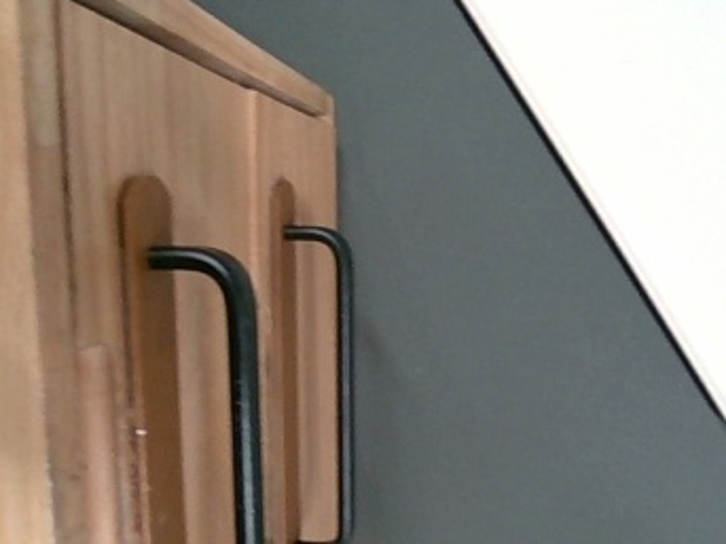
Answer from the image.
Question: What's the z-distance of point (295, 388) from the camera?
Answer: 41.3 cm.

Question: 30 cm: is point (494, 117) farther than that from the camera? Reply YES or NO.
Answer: YES

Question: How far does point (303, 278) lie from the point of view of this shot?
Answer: The camera is 43.5 cm from point (303, 278).

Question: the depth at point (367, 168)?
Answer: Looks like 52.1 cm.

